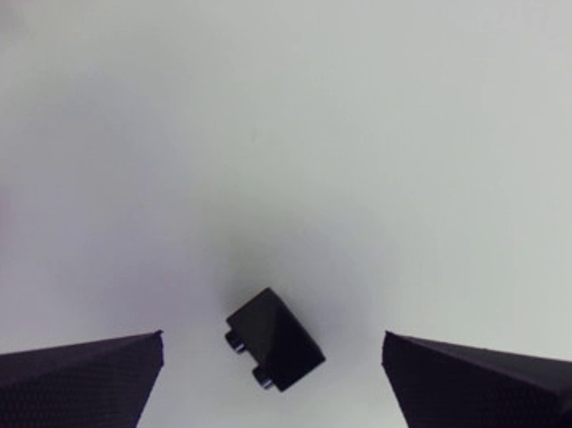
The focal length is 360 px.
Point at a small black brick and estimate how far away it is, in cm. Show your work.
Pixel: (273, 342)
Opposite edges: (243, 306), (300, 379)
Size in pixels = √((300 − 243)² + (379 − 306)²) = 93 px
Actual size ≈ 3.1 cm
Depth = focal length × actual size ÷ size in pixels = 360 × 3.1 ÷ 93 = 12.0 cm
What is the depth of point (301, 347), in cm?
11.7
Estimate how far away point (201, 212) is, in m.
0.161
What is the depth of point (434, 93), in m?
0.165
